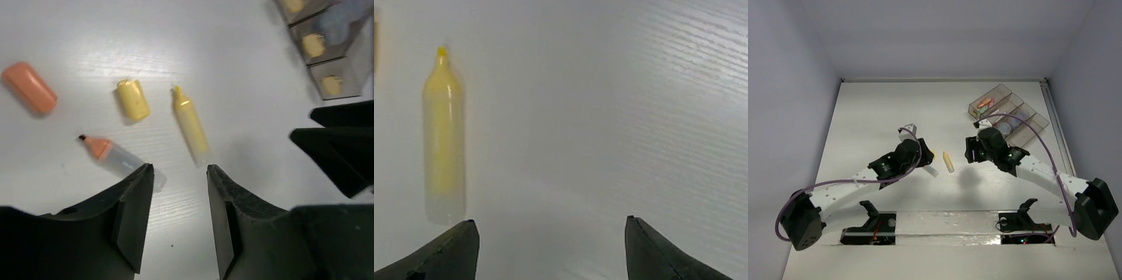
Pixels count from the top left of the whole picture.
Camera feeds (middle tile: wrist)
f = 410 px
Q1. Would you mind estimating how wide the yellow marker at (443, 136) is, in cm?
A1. 2.4cm

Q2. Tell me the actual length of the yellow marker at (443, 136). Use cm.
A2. 10.7cm

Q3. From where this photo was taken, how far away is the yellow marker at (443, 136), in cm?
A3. 23.9cm

